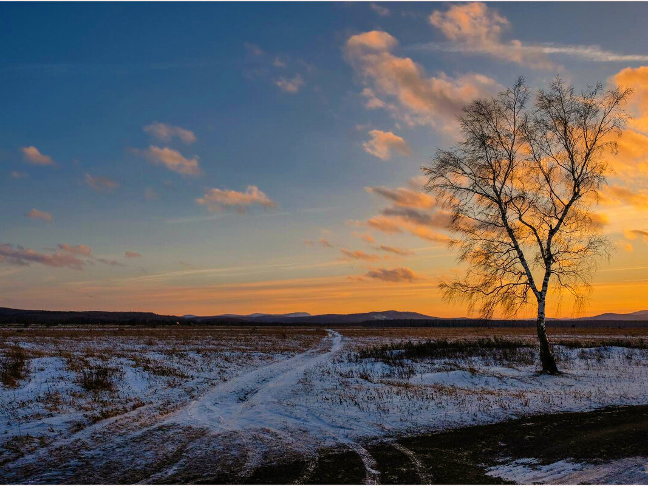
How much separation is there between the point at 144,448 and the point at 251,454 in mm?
2446

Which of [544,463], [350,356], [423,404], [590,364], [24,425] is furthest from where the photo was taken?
[350,356]

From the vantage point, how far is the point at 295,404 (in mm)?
15570

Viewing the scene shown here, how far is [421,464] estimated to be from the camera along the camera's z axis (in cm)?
879

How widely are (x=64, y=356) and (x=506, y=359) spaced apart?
88.3 feet

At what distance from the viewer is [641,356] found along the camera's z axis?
31.0m

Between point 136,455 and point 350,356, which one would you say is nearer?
point 136,455

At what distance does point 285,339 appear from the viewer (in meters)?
57.0

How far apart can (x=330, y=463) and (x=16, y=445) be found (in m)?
7.12

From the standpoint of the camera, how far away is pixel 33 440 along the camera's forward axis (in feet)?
34.2

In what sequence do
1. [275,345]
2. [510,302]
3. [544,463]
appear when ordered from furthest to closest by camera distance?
[275,345] → [510,302] → [544,463]

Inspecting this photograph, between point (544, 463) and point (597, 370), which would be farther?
point (597, 370)

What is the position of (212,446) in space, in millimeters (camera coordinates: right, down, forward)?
(-2527, 4617, 10038)

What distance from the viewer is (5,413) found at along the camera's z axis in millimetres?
12762

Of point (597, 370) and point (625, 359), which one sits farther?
point (625, 359)

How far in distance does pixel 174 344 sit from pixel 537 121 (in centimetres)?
3658

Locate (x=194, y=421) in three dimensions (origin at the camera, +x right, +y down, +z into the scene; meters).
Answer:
(-3.68, 5.10, 12.63)

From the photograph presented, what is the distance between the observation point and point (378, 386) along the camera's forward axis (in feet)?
62.6

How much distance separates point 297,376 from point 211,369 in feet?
17.7

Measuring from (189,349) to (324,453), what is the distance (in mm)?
29778

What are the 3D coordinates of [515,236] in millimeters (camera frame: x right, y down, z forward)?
(10215, -363, 23438)

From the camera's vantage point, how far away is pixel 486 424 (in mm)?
12604

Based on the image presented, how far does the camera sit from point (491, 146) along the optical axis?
24215 millimetres
